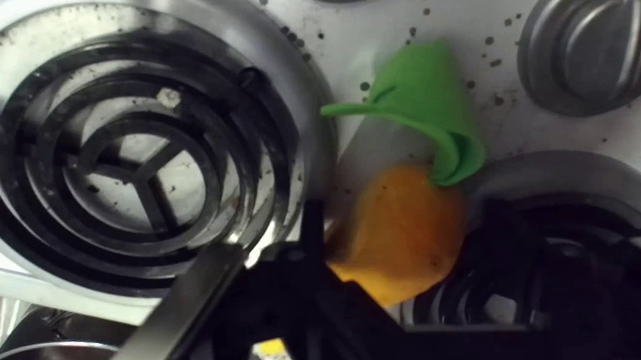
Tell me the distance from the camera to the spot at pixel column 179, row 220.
7.3 inches
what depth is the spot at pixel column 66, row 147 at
6.6 inches
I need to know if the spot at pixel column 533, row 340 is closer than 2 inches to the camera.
no
